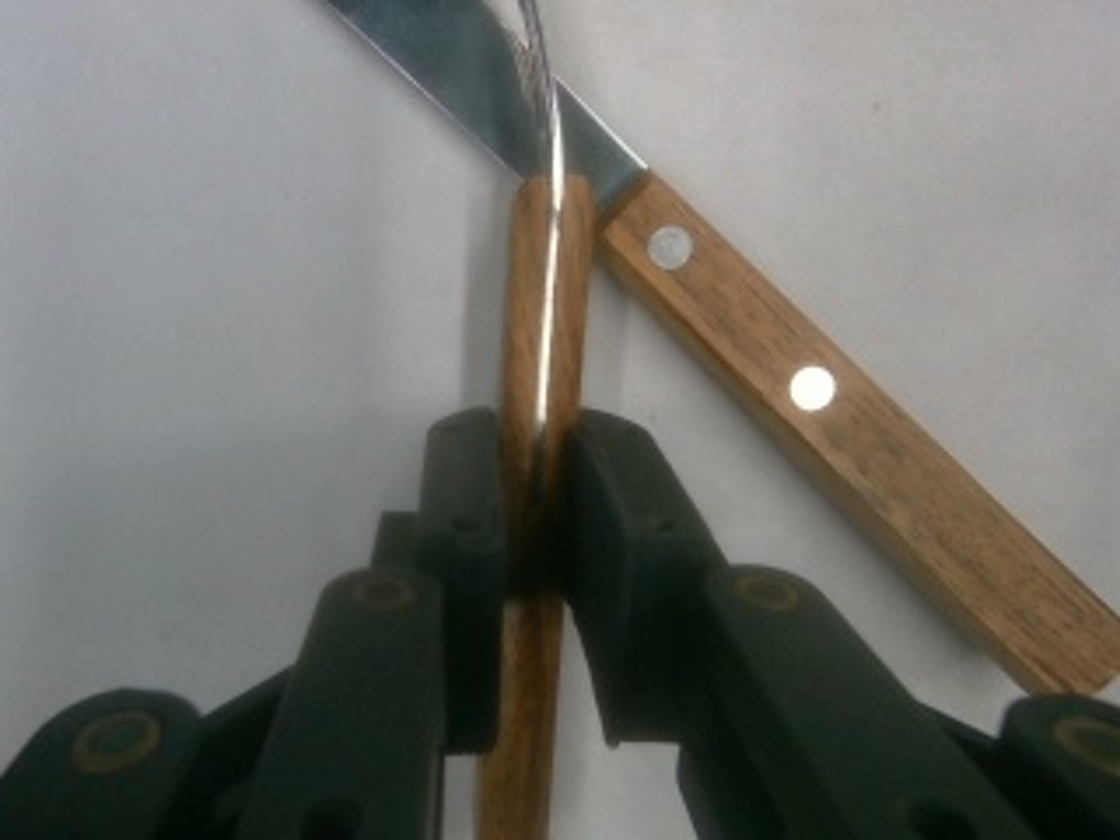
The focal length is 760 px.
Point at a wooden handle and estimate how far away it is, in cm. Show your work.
Position in the image: (967, 551)
Opposite edges: (616, 214), (1105, 685)
Size in pixels = sqrt((1105 - 616)^2 + (685 - 214)^2) = 679 px
Physical size ≈ 9.6 cm
Distance = focal length * physical size / size in pixels = 760 * 9.6 / 679 = 10.7 cm
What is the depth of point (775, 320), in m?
0.10
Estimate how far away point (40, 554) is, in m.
0.12
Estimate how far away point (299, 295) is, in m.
0.11
